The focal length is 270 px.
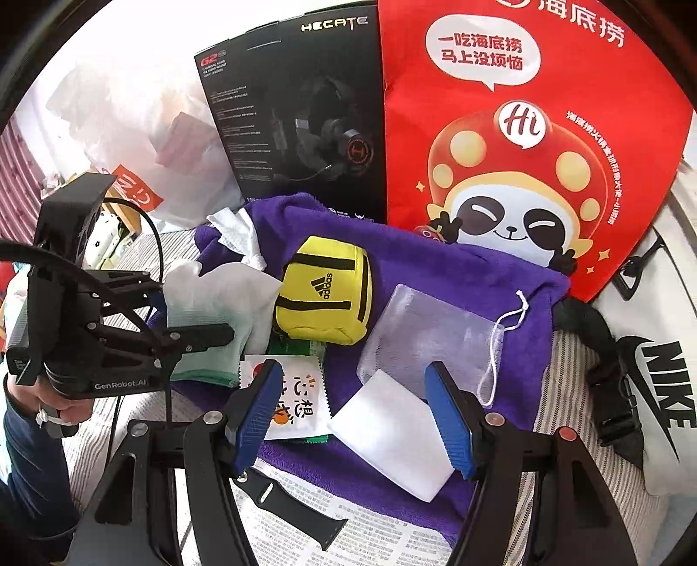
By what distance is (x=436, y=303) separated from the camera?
0.218 metres

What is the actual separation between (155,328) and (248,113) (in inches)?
9.15

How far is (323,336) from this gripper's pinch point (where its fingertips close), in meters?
0.063

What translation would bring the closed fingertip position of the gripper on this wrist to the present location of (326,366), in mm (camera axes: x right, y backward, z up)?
(-23, -73, -18)

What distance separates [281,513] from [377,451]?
0.315ft

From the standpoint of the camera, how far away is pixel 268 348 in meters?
0.206

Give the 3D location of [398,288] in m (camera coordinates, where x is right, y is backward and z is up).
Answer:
(0.037, -0.224, 0.007)

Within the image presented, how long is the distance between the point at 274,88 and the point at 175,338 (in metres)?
0.221

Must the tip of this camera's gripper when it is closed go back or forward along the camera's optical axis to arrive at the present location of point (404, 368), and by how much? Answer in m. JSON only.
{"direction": "forward", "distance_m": 0.062}

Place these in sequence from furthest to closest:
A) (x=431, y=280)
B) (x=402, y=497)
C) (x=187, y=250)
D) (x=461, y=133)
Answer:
1. (x=187, y=250)
2. (x=431, y=280)
3. (x=461, y=133)
4. (x=402, y=497)

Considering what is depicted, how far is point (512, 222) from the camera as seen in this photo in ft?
0.581

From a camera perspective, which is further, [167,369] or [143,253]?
[143,253]

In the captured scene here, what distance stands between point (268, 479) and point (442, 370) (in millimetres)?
157

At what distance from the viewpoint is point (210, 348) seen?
0.170m

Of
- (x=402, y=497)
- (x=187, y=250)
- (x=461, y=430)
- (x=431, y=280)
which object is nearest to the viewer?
(x=461, y=430)

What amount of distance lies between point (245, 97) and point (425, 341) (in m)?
0.283

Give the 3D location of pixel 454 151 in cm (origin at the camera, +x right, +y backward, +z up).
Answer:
(7.2, -16.4, 10.5)

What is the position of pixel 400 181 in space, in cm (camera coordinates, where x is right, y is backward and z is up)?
(3.8, -21.1, 9.7)

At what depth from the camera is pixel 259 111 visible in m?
0.206

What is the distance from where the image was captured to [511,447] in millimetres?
58

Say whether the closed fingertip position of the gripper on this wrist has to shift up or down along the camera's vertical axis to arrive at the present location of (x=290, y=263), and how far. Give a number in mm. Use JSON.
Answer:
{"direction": "up", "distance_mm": 65}

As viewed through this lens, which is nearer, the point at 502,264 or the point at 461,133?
the point at 461,133

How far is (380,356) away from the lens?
0.652 ft

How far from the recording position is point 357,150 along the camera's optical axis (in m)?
0.210

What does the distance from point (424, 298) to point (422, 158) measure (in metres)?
0.115

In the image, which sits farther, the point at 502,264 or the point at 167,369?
the point at 502,264

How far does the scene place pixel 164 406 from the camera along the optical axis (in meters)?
0.194
